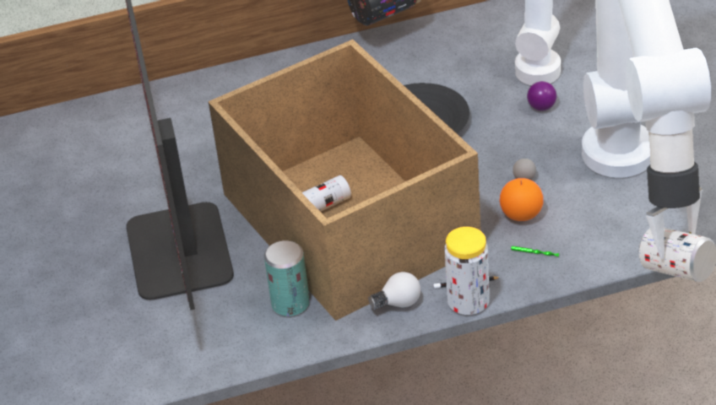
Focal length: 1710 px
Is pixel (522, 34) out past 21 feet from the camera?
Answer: no
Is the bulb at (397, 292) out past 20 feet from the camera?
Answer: no
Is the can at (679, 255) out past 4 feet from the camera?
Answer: yes
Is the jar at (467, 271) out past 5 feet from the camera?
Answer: yes
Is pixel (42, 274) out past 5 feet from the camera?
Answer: yes
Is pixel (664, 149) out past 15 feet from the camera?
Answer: no
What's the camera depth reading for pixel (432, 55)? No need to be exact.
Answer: 11 feet
